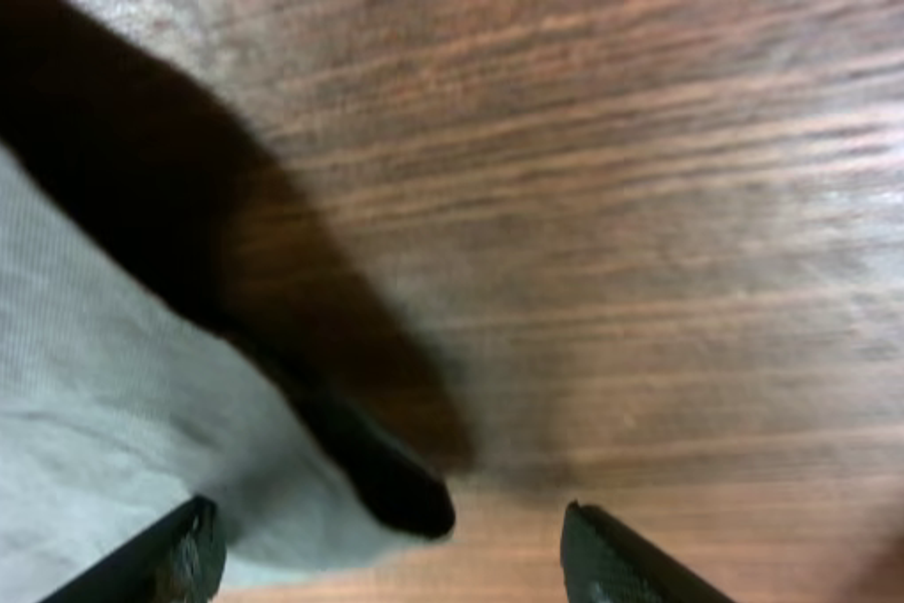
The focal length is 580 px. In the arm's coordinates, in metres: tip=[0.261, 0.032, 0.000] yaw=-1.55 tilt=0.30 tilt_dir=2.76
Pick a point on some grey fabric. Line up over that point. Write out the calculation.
Grey fabric: at (45, 408)
Spot straight below the gripper: (394, 499)
Error right in the picture ~ -0.055 m
Error up in the picture ~ 0.019 m
Picture right, in the arm's axes = (cos(yaw), sin(yaw)) = (cos(-1.55), sin(-1.55)) = (0.021, -1.000)
Picture up, in the arm's axes = (-sin(yaw), cos(yaw)) = (1.000, 0.021)
Move = error right * picture right + error up * picture up = -0.055 * (0.021, -1.000) + 0.019 * (1.000, 0.021) = (0.018, 0.055) m
New position = tip + move = (0.261, 0.032) + (0.018, 0.055) = (0.279, 0.087) m
Length of the move = sqrt(0.018**2 + 0.055**2) = 0.058 m
Already lined up (within 0.02 m)? 0.058 >= 0.02, so no
